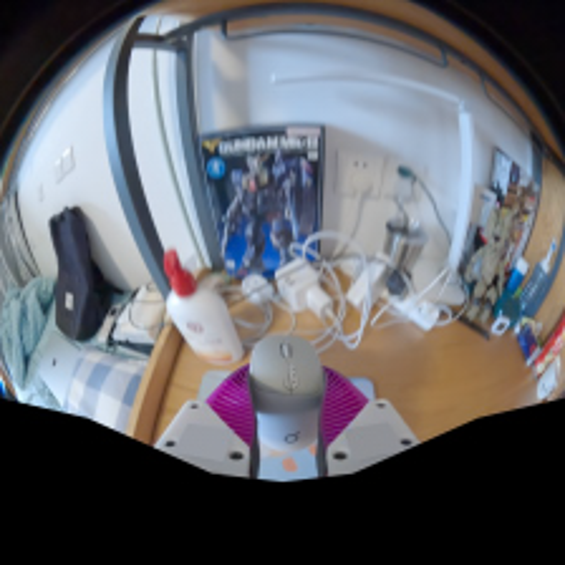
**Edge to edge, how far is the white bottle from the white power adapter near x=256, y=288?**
8 centimeters

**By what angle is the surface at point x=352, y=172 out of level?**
80 degrees

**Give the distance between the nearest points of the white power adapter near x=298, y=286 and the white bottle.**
12 centimeters

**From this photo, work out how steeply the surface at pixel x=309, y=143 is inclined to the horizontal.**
90 degrees

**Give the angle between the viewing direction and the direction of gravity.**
47 degrees

